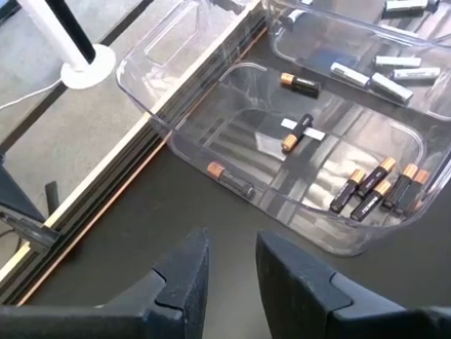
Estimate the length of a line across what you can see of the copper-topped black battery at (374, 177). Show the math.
Physical size ≈ 4.5 cm
Endpoints: (357, 195), (393, 159)
Size in the image = sqrt((393 - 357)^2 + (195 - 159)^2) = 51 px
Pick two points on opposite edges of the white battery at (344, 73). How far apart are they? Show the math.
Physical size ≈ 4.0 cm
Endpoints: (331, 67), (367, 83)
Size in the image = sqrt((367 - 331)^2 + (83 - 67)^2) = 39 px
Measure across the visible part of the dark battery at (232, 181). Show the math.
Physical size ≈ 5.3 cm
Endpoints: (208, 166), (254, 195)
Size in the image = sqrt((254 - 208)^2 + (195 - 166)^2) = 54 px
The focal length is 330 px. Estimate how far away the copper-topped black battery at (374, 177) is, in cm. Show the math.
Distance = focal length * physical size / size in the image = 330 * 4.5 / 51 = 29.1 cm
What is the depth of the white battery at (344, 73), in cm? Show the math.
Distance = focal length * physical size / size in the image = 330 * 4.0 / 39 = 33.8 cm
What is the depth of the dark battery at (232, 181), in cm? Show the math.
Distance = focal length * physical size / size in the image = 330 * 5.3 / 54 = 32.4 cm
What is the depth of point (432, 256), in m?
0.264
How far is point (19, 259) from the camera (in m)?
0.324
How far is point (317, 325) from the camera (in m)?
0.063
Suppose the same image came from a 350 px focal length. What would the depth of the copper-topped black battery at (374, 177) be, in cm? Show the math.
Distance = focal length * physical size / size in the image = 350 * 4.5 / 51 = 30.9 cm
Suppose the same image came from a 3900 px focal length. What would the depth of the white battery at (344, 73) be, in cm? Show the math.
Distance = focal length * physical size / size in the image = 3900 * 4.0 / 39 = 400.0 cm
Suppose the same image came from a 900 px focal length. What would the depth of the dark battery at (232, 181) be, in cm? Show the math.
Distance = focal length * physical size / size in the image = 900 * 5.3 / 54 = 88.3 cm
